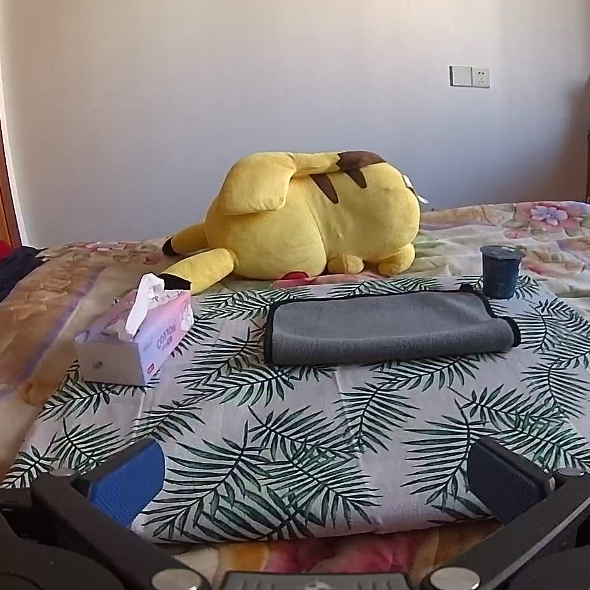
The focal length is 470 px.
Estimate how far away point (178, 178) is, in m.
1.679
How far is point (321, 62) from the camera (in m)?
1.520
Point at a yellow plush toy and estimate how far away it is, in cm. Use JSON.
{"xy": [284, 213], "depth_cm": 75.5}
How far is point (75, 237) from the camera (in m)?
1.741
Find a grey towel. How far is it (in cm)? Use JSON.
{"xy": [414, 325], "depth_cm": 55.4}
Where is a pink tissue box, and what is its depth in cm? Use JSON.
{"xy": [109, 359], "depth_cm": 46.5}
